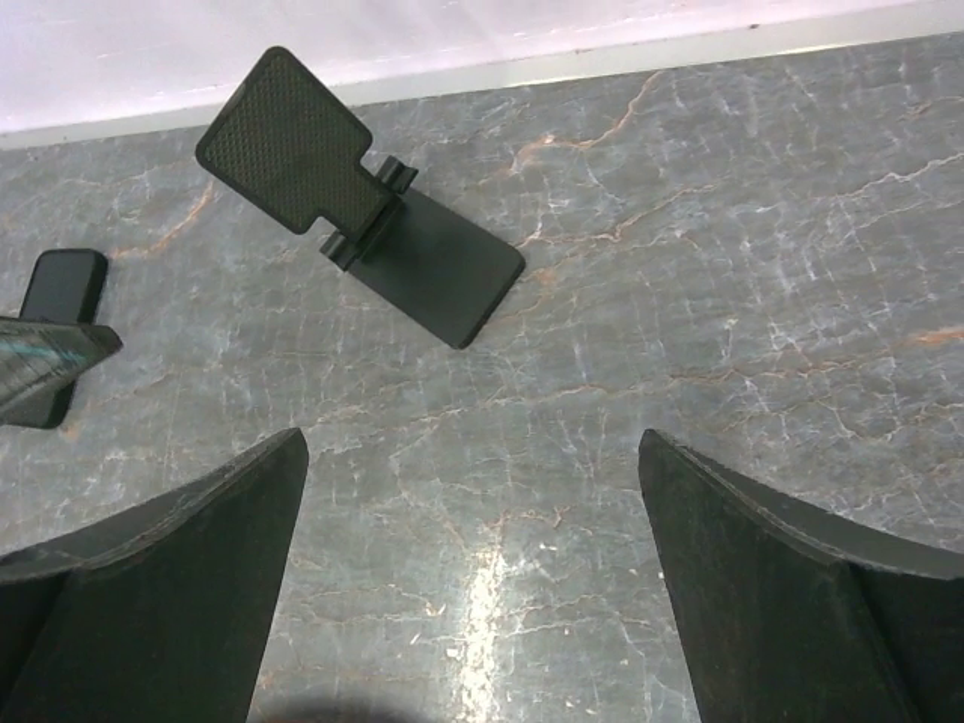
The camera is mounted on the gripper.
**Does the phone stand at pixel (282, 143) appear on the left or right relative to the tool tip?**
left

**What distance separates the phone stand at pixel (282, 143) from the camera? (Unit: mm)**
about 295 millimetres

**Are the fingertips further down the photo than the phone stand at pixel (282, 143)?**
yes

